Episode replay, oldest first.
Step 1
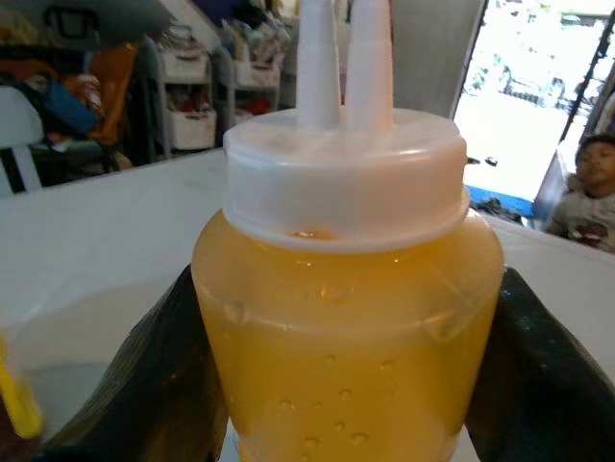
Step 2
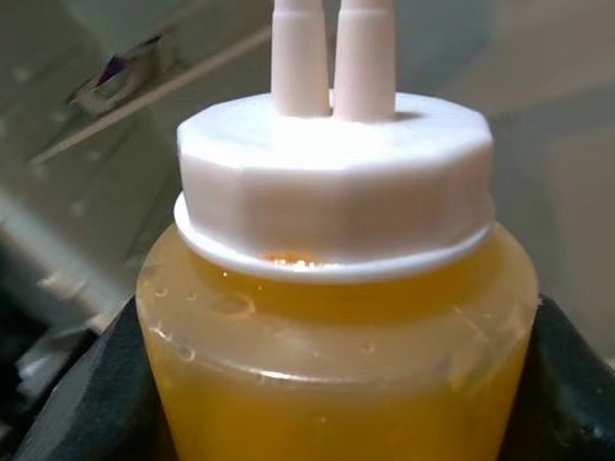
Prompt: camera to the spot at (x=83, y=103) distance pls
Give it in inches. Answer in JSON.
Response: {"estimate_in": 21.7}

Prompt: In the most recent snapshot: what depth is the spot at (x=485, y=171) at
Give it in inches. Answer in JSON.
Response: {"estimate_in": 2.4}

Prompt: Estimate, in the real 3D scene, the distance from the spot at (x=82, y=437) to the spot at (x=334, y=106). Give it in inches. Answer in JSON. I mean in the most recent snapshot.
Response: {"estimate_in": 1.9}

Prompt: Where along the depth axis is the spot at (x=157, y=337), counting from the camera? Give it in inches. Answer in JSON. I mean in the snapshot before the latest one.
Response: {"estimate_in": 2.4}

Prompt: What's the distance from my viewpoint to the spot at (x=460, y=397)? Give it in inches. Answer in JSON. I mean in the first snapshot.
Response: {"estimate_in": 2.5}

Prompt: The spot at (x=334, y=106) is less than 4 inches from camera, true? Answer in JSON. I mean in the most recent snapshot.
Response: {"estimate": true}

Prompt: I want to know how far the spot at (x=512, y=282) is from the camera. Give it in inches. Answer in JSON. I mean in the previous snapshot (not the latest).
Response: {"estimate_in": 2.7}

